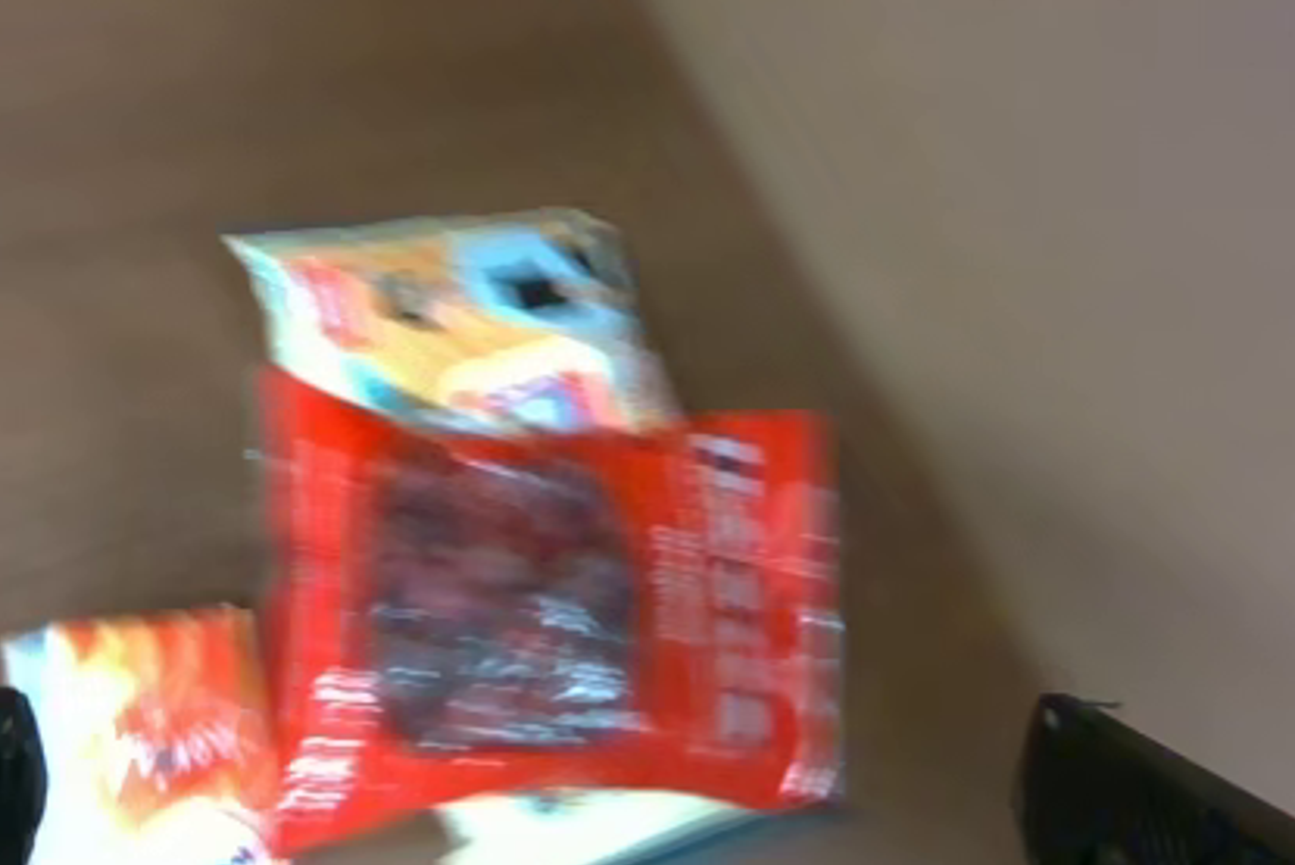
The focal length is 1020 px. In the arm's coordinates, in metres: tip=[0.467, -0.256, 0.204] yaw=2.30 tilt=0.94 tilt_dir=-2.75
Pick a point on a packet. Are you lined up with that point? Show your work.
Packet: pixel (154, 844)
Where the gripper would land if lowered straight down: (207, 800)
Error right in the image ≈ -0.012 m
Error up in the image ≈ -0.011 m
Image right, in the arm's axes = (cos(yaw), sin(yaw)) = (cos(2.30), sin(2.30)) = (-0.666, 0.746)
Image up, in the arm's axes = (-sin(yaw), cos(yaw)) = (-0.746, -0.666)
Move = error right * image right + error up * image up = -0.012 * (-0.666, 0.746) + (-0.011) * (-0.746, -0.666) = (0.016, -0.002) m
Goal = tip + move = (0.467, -0.256) + (0.016, -0.002) = (0.483, -0.258) m
Distance to move = sqrt(0.016^2 + (-0.002)^2) = 0.016 m
Lined up (within 0.02 m)? 0.016 < 0.02, so yes
